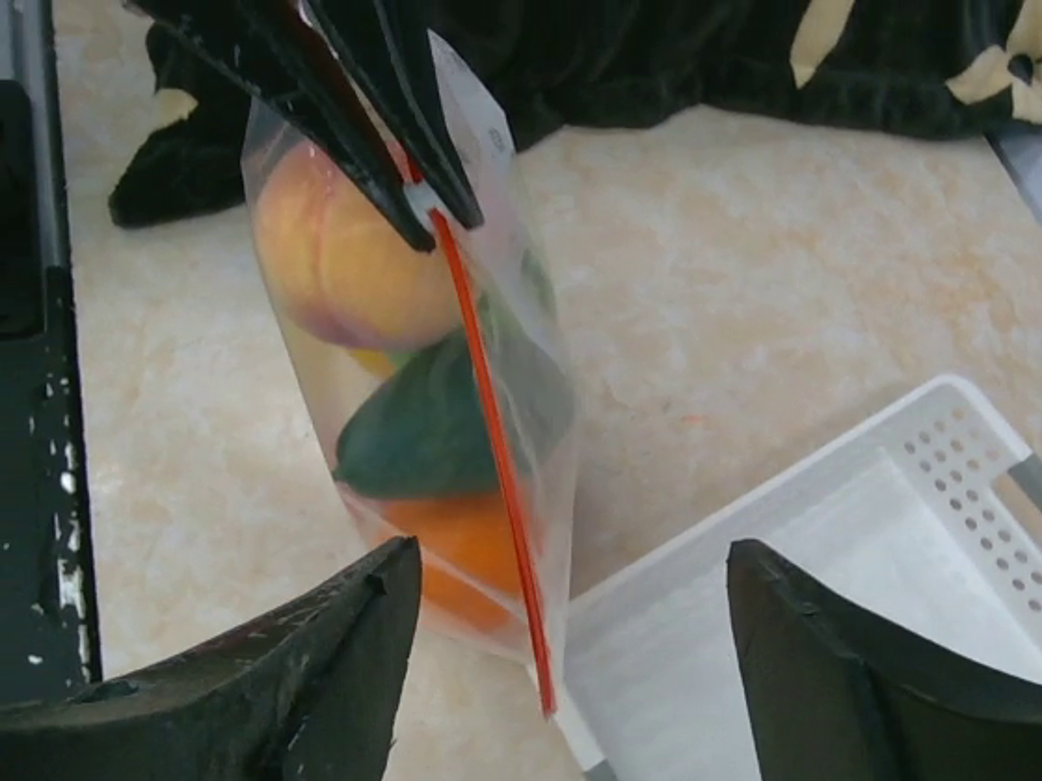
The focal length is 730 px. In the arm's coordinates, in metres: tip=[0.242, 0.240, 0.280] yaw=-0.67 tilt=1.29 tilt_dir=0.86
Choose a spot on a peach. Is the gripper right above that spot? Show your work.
Peach: pixel (341, 270)
Going straight down, the gripper lands at: (498, 689)
Offset right in the image ≈ -0.065 m
Offset up in the image ≈ 0.094 m
Image right, in the arm's axes = (cos(yaw), sin(yaw)) = (cos(-0.67), sin(-0.67)) = (0.784, -0.621)
Image up, in the arm's axes = (-sin(yaw), cos(yaw)) = (0.621, 0.784)
Move = offset right × image right + offset up × image up = -0.065 × (0.784, -0.621) + 0.094 × (0.621, 0.784) = (0.007, 0.114) m
Goal = tip + move = (0.242, 0.240) + (0.007, 0.114) = (0.249, 0.354) m
Distance to move = √(0.007² + 0.114²) = 0.114 m
Lined up (within 0.02 m)? 0.114 ≥ 0.02, so no
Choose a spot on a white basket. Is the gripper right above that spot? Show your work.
White basket: pixel (895, 516)
Going straight down, the gripper lands at: (498, 689)
Offset right in the image ≈ 0.246 m
Offset up in the image ≈ 0.110 m
Image right, in the arm's axes = (cos(yaw), sin(yaw)) = (cos(-0.67), sin(-0.67)) = (0.784, -0.621)
Image up, in the arm's axes = (-sin(yaw), cos(yaw)) = (0.621, 0.784)
Move = offset right × image right + offset up × image up = 0.246 × (0.784, -0.621) + 0.110 × (0.621, 0.784) = (0.261, -0.067) m
Goal = tip + move = (0.242, 0.240) + (0.261, -0.067) = (0.503, 0.173) m
Distance to move = √(0.261² + (-0.067)²) = 0.269 m
Lined up (within 0.02 m)? 0.269 ≥ 0.02, so no
